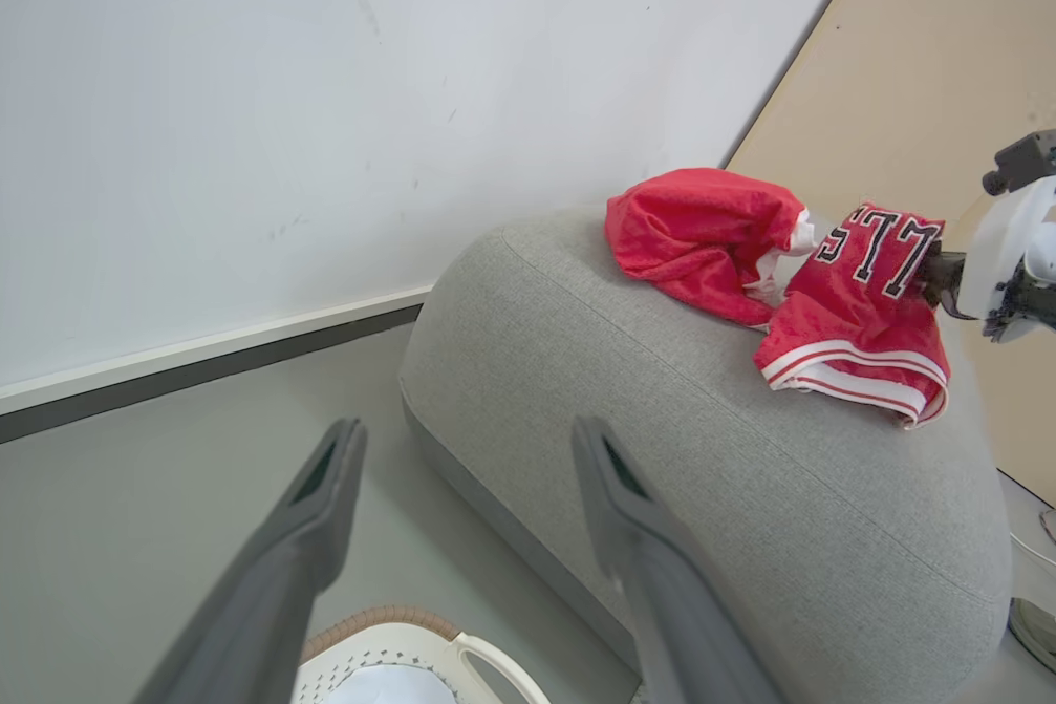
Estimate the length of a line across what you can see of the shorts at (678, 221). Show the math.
True span: about 15.4 cm
Edges: (617, 196), (775, 262)
Span in pixels = sqrt((775 - 617)^2 + (262 - 196)^2) = 171 px
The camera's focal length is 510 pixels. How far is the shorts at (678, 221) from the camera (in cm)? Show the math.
Distance from the camera = focal length * true span / span in pixels = 510 * 15.4 / 171 = 45.9 cm
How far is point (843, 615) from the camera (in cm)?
36.0
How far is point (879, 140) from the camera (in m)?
1.199
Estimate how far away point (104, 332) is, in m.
0.522
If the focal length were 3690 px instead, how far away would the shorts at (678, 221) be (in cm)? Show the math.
Distance from the camera = focal length * true span / span in pixels = 3690 * 15.4 / 171 = 332.3 cm
